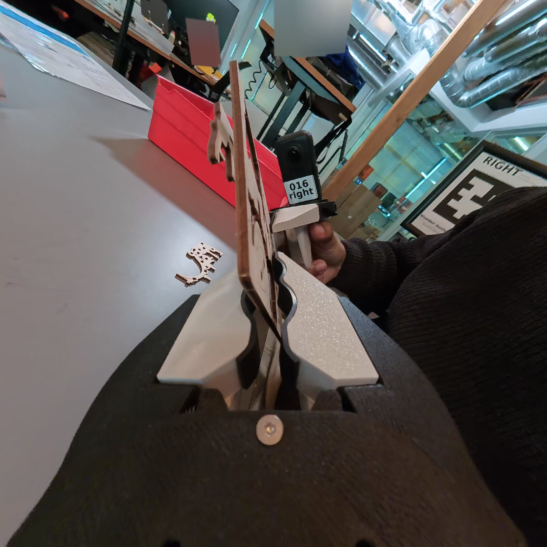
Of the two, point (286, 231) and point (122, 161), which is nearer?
point (286, 231)

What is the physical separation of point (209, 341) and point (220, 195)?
0.42 metres

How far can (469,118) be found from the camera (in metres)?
3.35

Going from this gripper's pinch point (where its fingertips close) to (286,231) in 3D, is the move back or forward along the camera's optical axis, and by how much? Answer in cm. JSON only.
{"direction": "forward", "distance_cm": 10.2}

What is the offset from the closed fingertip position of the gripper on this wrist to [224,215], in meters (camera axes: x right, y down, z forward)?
(-0.087, -0.089, 0.255)

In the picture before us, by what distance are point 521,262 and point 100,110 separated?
0.64 metres

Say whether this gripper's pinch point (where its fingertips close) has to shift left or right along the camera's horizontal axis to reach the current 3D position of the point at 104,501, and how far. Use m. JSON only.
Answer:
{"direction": "left", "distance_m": 0.030}

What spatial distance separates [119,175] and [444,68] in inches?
124.92

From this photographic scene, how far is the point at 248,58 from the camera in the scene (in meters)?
4.93

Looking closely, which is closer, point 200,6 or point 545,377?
point 545,377

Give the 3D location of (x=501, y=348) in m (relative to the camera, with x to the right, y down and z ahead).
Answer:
(0.203, 0.066, 0.204)

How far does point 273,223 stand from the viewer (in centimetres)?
16.4

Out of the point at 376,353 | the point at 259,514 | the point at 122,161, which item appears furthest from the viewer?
the point at 122,161

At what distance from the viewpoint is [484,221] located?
285mm

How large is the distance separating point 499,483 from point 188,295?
284 mm

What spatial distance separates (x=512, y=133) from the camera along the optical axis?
8.954ft

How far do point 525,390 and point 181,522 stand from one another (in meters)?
0.26

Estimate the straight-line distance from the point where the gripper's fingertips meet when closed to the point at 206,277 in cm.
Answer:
13.2

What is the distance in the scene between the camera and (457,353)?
0.23m

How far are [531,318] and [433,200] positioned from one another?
26.75 inches

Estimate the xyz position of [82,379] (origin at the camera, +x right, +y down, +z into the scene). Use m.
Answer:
(-0.113, 0.063, 0.136)

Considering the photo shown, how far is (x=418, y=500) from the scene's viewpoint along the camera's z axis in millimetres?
41

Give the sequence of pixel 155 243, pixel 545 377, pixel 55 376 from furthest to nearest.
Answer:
pixel 155 243 → pixel 545 377 → pixel 55 376

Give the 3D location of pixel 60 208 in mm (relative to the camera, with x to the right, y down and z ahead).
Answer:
(-195, -60, 210)

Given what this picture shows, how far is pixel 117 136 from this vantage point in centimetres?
37.5

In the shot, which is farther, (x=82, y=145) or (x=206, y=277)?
(x=82, y=145)

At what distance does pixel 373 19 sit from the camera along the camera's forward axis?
371.0 cm
